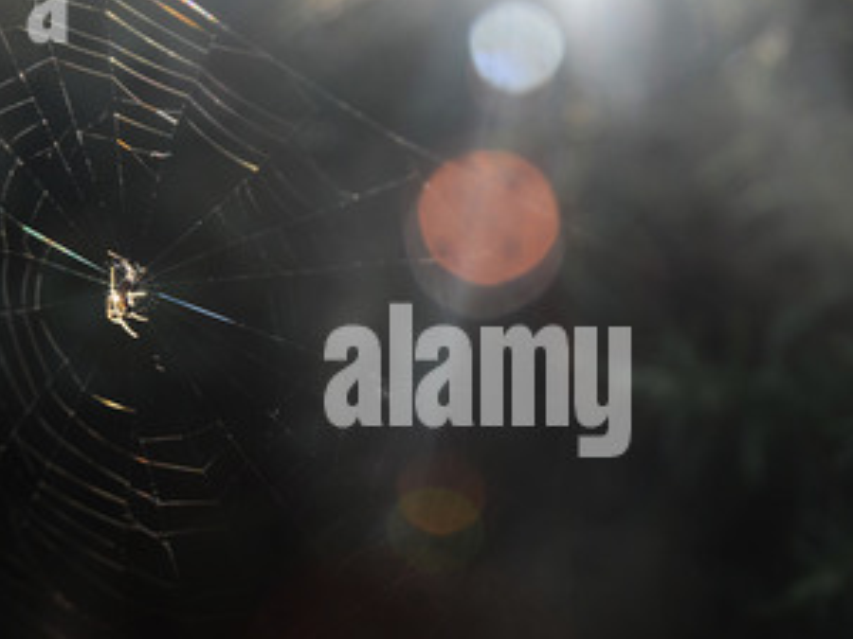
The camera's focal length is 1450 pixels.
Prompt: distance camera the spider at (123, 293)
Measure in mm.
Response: 294 millimetres

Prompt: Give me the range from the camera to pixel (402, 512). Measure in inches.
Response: 11.8 inches

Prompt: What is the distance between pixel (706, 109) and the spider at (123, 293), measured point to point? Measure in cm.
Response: 12.6 centimetres

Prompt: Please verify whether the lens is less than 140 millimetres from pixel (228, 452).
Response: no

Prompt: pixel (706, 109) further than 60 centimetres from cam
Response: no

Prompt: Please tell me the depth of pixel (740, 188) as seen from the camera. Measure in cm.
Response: 30.4 centimetres

